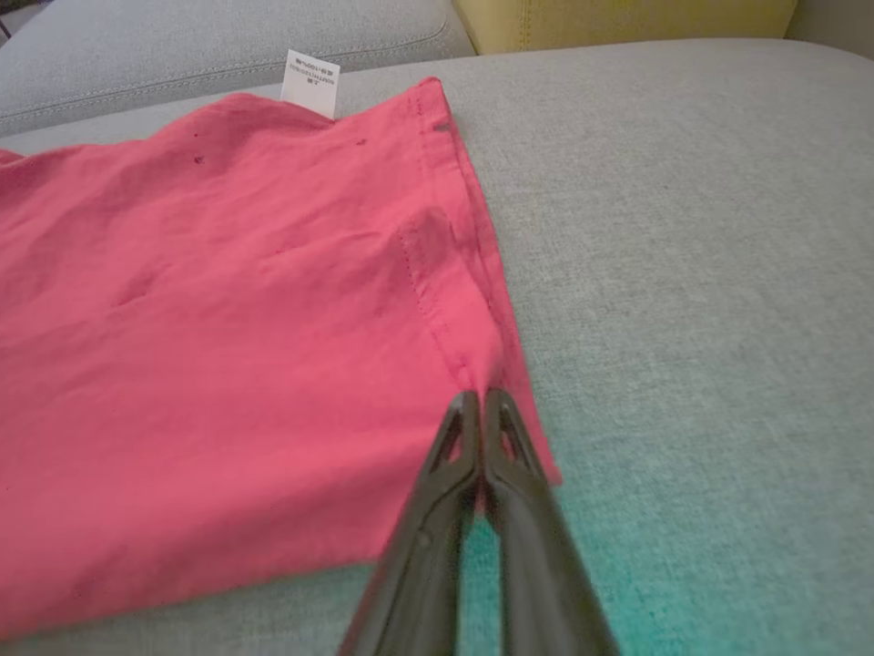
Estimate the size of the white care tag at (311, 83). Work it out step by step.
True span ≈ 2.6 cm
Endpoints: (304, 107), (319, 59)
Apparent span = √((319 - 304)² + (107 - 59)²) = 50 px
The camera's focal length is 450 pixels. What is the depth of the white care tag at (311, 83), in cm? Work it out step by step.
Depth = focal length × true span / apparent span = 450 × 2.6 / 50 = 23.4 cm
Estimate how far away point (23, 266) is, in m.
0.156
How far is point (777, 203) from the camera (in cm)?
18.3
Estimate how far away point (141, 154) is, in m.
0.181
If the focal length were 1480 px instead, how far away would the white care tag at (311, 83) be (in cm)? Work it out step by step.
Depth = focal length × true span / apparent span = 1480 × 2.6 / 50 = 77.0 cm
